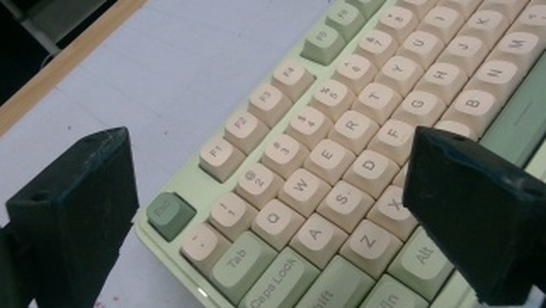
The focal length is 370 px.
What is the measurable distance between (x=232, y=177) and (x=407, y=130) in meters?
0.083

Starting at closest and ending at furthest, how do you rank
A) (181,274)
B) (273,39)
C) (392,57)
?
(181,274), (392,57), (273,39)

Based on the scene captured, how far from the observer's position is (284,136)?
0.176m

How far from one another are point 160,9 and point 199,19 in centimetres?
6.2

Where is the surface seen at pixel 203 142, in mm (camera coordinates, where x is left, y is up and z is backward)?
(46, 8, -242)

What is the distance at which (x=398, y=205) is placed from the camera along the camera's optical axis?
0.479ft

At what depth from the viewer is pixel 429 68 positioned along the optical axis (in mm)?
179

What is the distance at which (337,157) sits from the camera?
16.6 cm

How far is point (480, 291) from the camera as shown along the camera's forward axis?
0.256ft

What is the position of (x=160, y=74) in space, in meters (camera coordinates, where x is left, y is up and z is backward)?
(0.093, 0.066, -0.303)

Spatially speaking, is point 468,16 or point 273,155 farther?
point 468,16

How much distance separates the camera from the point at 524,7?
189mm

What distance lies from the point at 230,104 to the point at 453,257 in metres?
0.192

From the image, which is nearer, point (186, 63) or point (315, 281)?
point (315, 281)

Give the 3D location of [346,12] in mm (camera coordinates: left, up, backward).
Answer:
(-40, 77, -209)

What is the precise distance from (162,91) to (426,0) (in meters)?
0.191

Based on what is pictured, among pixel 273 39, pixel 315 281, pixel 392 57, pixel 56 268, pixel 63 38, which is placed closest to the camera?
pixel 56 268

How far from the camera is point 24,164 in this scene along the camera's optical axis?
0.291 metres

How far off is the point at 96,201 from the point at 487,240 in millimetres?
83

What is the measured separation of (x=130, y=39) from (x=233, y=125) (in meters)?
0.222

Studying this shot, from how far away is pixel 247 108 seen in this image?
0.646ft

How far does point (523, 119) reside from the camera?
152mm

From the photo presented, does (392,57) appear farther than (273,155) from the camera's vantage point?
Yes
